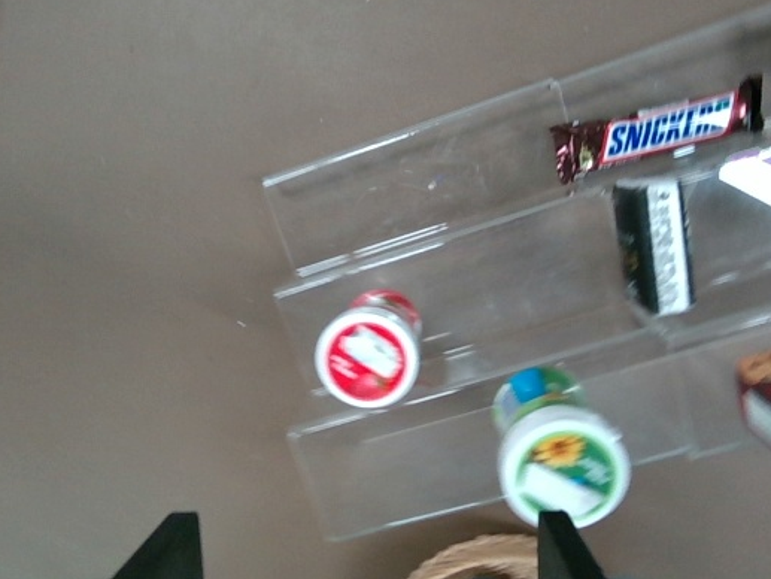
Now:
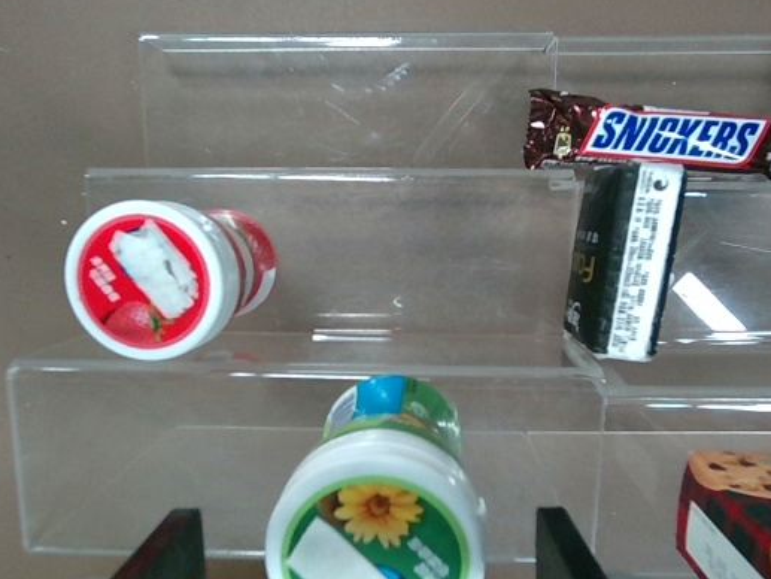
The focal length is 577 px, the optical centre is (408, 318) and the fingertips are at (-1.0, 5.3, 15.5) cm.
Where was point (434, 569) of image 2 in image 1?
[599, 471]
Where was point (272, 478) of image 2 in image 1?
[471, 454]
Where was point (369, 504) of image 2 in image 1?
[553, 448]
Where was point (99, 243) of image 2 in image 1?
[334, 347]
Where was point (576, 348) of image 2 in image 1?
[640, 309]
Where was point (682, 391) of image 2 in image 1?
[722, 321]
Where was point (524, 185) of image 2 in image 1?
[568, 208]
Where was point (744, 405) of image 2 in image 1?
[769, 317]
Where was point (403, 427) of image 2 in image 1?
[555, 402]
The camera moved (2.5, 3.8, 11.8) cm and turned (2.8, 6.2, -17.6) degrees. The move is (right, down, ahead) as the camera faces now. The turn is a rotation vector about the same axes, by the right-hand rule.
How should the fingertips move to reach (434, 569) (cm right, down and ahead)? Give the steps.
Same point in image 1: (599, 471)
Lens distortion: too large to triangulate
Depth by eye ≈ 13.7 cm
Right of the camera = (x - centre x) · depth / focal length = (434 - 408) · 13.7 / 577 = 0.6 cm
Down from the camera = (y - centre y) · depth / focal length = (569 - 318) · 13.7 / 577 = 6.0 cm
From the fingertips = (right, down, depth) - fingertips = (0.6, 6.0, 13.7) - (-1.0, 5.3, 15.5) = (1.6, 0.7, -1.8) cm
If I closed now, would that point be between the fingertips? yes
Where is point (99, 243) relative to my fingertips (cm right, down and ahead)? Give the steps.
Same point in image 1: (334, 347)
Lens distortion: small
Corrected for the turn = (334, 347) rotated by (-2.8, -6.2, 17.6) degrees = (260, 342)
Shift in x = 260 - 99 = 161 px
Pixels from centre = 260 - 408 = -148 px
Depth = (focal length · move right - pixels from centre · move ahead) / shift = (577 · 2.5 - (-148) · 11.8) / 161 = (1442.5 - (-1746.4)) / 161 = 3188.9 / 161 = 19.8 cm
Right of the camera = (x - centre x) · depth / focal length = (99 - 408) · 19.8 / 577 = -10.6 cm
Down from the camera = (y - centre y) · depth / focal length = (243 - 318) · 19.8 / 577 = -2.6 cm
From the fingertips = (right, down, depth) - fingertips = (-10.6, -2.6, 19.8) - (-1.0, 5.3, 15.5) = (-9.6, -7.9, 4.3) cm
If I closed now, would that point be between the fingertips? no
